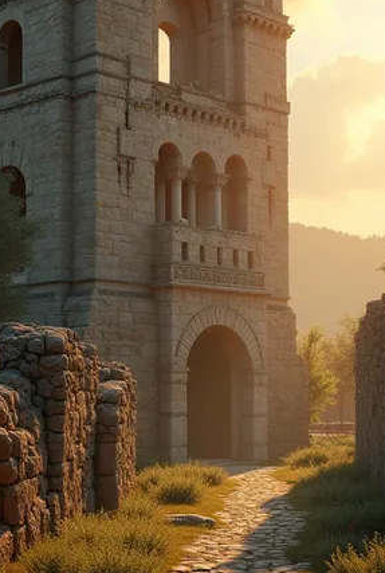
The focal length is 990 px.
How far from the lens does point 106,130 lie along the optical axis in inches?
892

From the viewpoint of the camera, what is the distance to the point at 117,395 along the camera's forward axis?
43.8 feet

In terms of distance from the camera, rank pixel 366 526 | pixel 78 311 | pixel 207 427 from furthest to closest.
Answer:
pixel 207 427, pixel 78 311, pixel 366 526

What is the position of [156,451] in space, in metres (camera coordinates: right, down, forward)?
(-0.83, 3.80, 22.66)

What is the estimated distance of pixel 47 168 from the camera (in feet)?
75.6

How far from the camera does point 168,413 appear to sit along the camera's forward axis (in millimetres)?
22598

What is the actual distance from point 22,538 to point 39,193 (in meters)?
14.9

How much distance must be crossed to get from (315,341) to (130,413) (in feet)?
81.3

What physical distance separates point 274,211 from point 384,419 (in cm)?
1411

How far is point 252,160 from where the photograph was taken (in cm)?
2667

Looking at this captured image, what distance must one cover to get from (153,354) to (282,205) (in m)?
6.75

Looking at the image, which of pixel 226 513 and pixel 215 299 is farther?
pixel 215 299

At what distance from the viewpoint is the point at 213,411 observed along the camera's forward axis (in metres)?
26.7

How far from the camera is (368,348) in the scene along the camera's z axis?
17.4 m

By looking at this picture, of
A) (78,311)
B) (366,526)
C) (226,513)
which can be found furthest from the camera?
(78,311)

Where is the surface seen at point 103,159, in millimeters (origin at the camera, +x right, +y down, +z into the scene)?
(-1995, -2876, 22536)

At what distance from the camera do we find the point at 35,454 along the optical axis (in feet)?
31.5

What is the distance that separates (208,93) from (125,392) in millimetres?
12713

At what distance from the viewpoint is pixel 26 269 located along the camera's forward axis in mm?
23222

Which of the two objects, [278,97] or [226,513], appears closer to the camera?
[226,513]

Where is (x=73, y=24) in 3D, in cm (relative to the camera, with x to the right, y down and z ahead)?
(-277, -608, 2332)

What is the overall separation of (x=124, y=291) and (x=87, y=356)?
955 centimetres

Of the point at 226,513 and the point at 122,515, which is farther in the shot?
the point at 226,513
